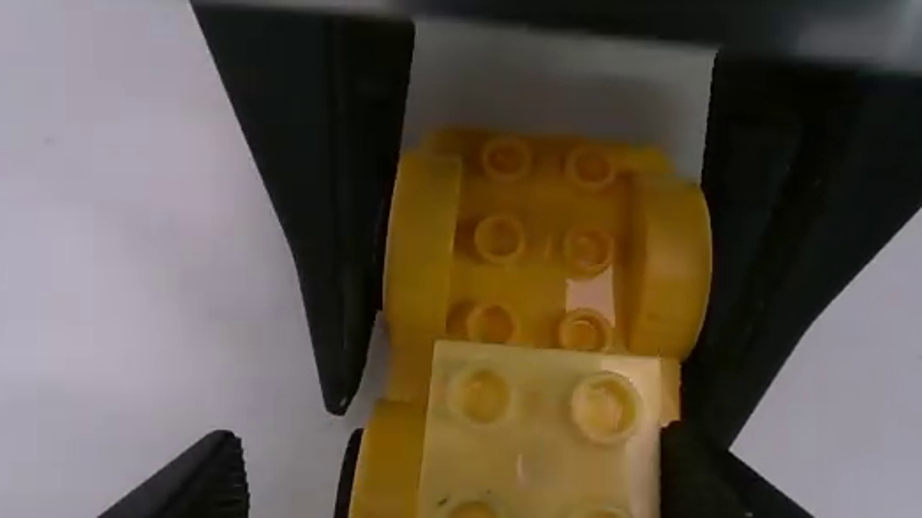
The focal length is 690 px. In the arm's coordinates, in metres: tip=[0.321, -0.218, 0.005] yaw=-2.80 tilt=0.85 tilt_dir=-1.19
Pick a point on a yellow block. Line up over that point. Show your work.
Yellow block: at (540, 471)
Going straight down, the gripper lands at: (450, 464)
Gap right in the image ≈ 0.012 m
Gap up in the image ≈ -0.001 m
Image right, in the arm's axes = (cos(yaw), sin(yaw)) = (cos(-2.80), sin(-2.80)) = (-0.942, -0.335)
Image up, in the arm's axes = (-sin(yaw), cos(yaw)) = (0.335, -0.942)
Move = gap right * image right + gap up * image up = 0.012 * (-0.942, -0.335) + (-0.001) * (0.335, -0.942) = (-0.012, -0.003) m
Goal = tip + move = (0.321, -0.218) + (-0.012, -0.003) = (0.309, -0.221) m
Length of the move = sqrt((-0.012)^2 + (-0.003)^2) = 0.012 m
Already lined up (within 0.02 m)? 0.012 < 0.02, so yes
